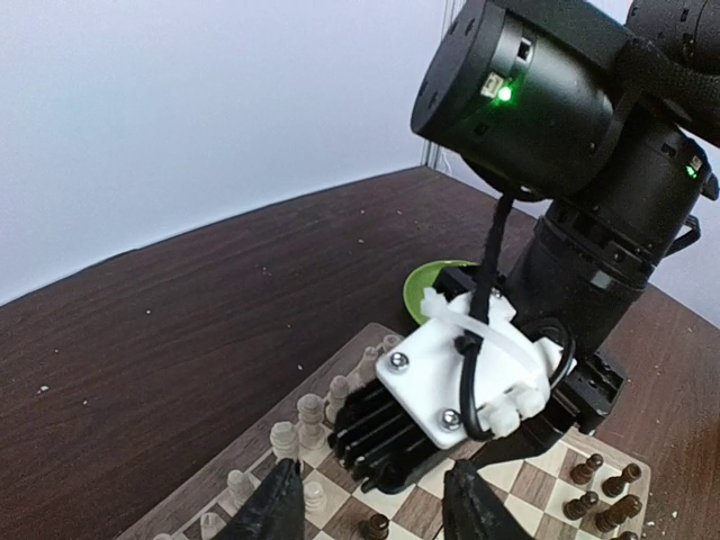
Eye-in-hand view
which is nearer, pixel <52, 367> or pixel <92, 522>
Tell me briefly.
pixel <92, 522>
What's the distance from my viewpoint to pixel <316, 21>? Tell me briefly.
Close to 47.5 centimetres.
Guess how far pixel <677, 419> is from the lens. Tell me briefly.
29.6 centimetres, roughly.
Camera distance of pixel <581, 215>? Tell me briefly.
13.1 centimetres, roughly.
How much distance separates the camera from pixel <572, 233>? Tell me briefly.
Around 13.4 centimetres.
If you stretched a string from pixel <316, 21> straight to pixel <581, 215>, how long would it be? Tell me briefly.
Roughly 52.6 centimetres.
